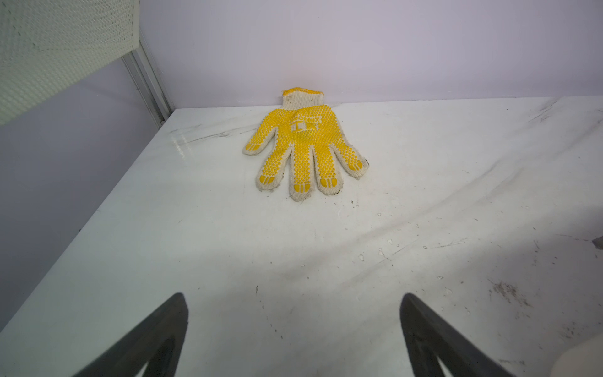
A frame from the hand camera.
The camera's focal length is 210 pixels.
> distance gripper fingertips→the yellow dotted glove? Tell me briefly.
The gap between the jaw tips and the yellow dotted glove is about 23.0 cm.
